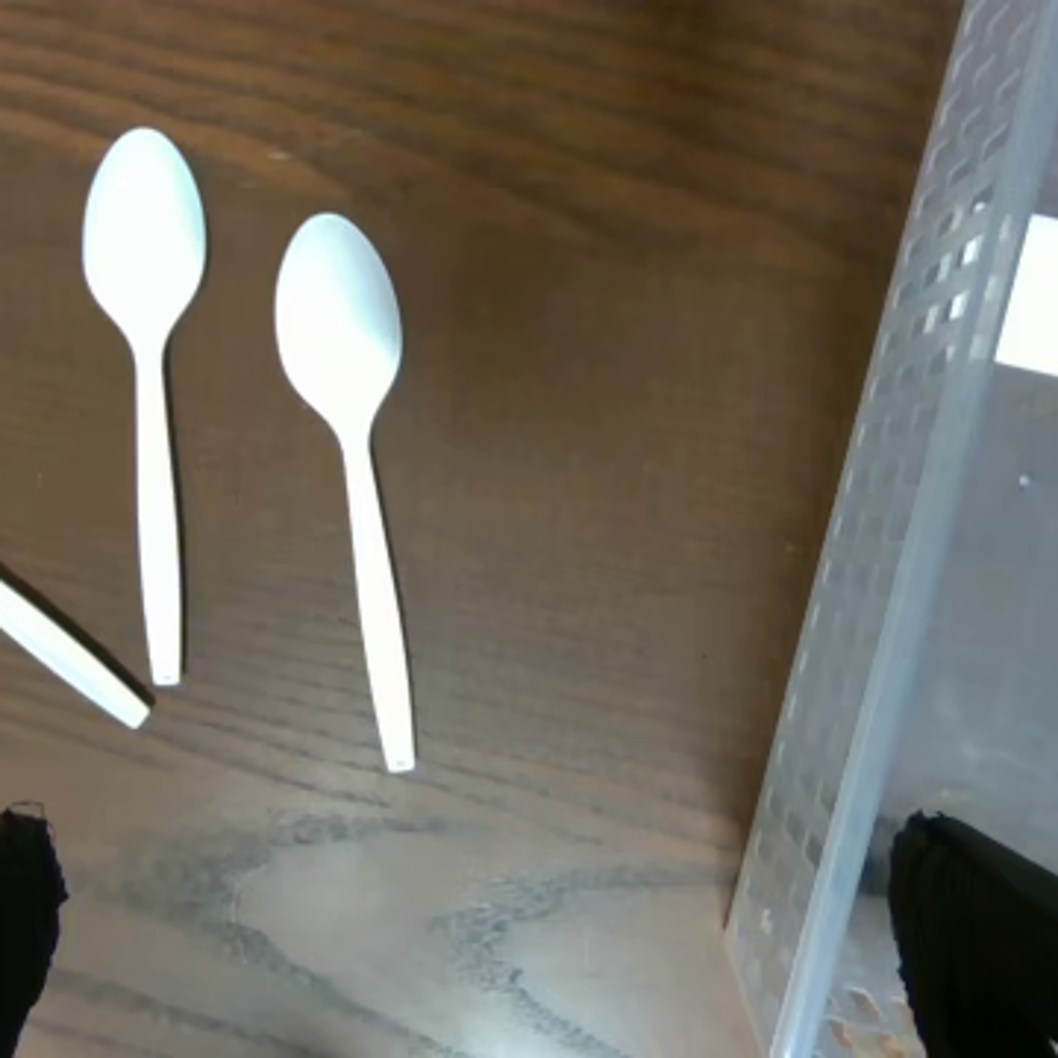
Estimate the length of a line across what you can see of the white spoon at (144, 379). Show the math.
Real size ≈ 15.0 cm
Opposite edges: (144, 130), (144, 624)
Apparent size = 624 − 130 = 494 px
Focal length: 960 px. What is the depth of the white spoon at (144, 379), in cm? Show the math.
Depth = focal length × real size ÷ apparent size = 960 × 15.0 ÷ 494 = 29.1 cm
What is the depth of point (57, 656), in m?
0.291
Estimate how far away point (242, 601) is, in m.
0.290
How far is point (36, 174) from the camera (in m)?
0.289
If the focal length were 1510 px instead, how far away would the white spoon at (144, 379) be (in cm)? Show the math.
Depth = focal length × real size ÷ apparent size = 1510 × 15.0 ÷ 494 = 45.9 cm
